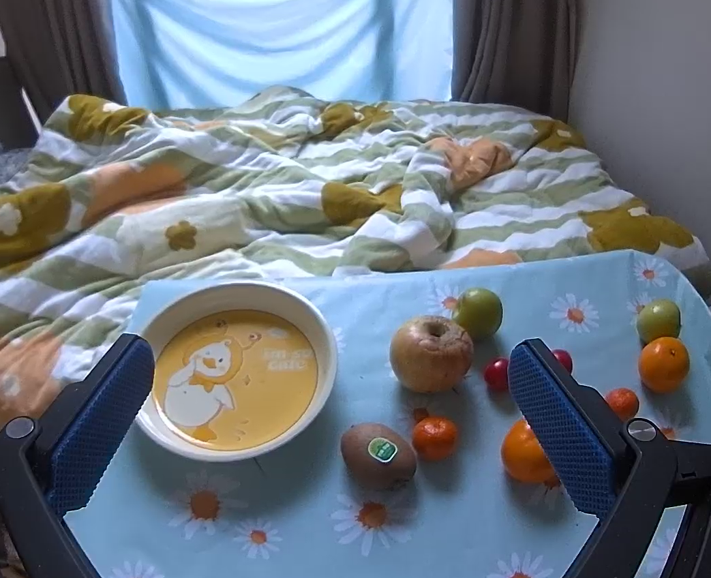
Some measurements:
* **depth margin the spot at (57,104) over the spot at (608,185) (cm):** 28.9
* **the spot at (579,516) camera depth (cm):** 27.7
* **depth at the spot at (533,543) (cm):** 26.8
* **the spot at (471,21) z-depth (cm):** 121.3
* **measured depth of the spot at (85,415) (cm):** 7.4
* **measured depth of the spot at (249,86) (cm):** 143.8
